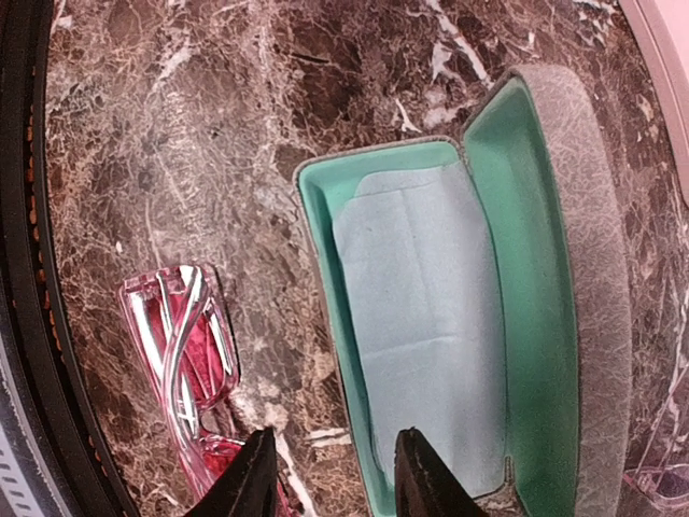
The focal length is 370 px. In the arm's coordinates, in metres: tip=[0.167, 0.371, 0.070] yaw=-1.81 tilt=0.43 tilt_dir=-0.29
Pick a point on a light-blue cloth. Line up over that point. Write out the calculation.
Light-blue cloth: at (412, 236)
Going straight down, the gripper lands at: (333, 380)
Error right in the image ≈ 0.032 m
Error up in the image ≈ 0.059 m
Image right, in the arm's axes = (cos(yaw), sin(yaw)) = (cos(-1.81), sin(-1.81)) = (-0.237, -0.972)
Image up, in the arm's axes = (-sin(yaw), cos(yaw)) = (0.972, -0.237)
Move = error right × image right + error up × image up = 0.032 × (-0.237, -0.972) + 0.059 × (0.972, -0.237) = (0.050, -0.045) m
Goal = tip + move = (0.167, 0.371) + (0.050, -0.045) = (0.217, 0.326) m
Distance to move = √(0.050² + (-0.045)²) = 0.067 m
Lined up already (within 0.02 m)? 0.067 ≥ 0.02, so no
